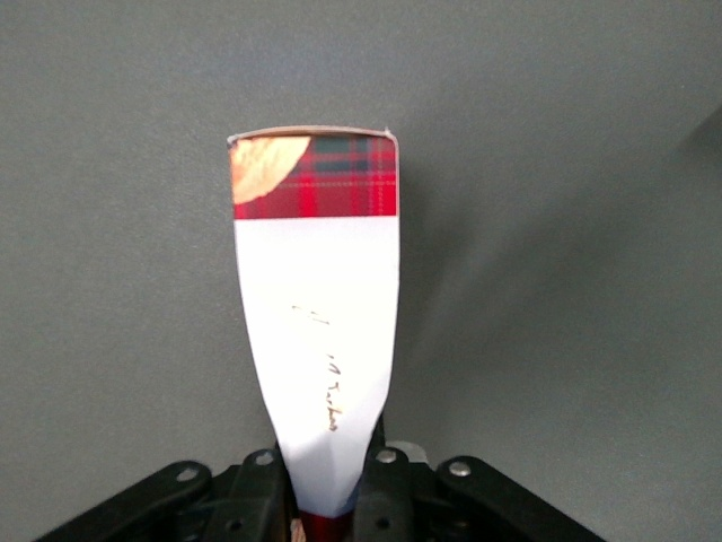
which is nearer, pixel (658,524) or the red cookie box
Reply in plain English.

The red cookie box, I think.

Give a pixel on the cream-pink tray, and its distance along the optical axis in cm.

I don't see any cream-pink tray in this image.

